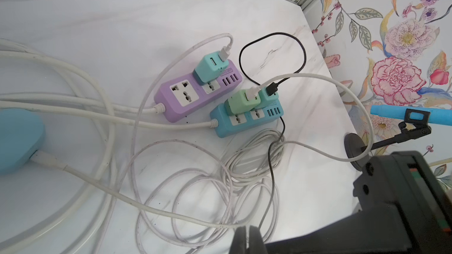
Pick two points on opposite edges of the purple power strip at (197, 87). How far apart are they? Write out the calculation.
Real size ~ 5.2 cm
Edge pixels: (190, 73), (206, 103)
Size in the image = sqrt((206 - 190)**2 + (103 - 73)**2) = 34 px
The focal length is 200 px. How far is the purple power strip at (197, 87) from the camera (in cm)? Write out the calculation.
Depth = focal length * real size / size in the image = 200 * 5.2 / 34 = 30.6 cm
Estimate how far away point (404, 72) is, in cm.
62.3
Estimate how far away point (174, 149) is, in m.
0.287
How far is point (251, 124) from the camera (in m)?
0.357
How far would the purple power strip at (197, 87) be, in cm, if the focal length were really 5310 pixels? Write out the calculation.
Depth = focal length * real size / size in the image = 5310 * 5.2 / 34 = 812.1 cm
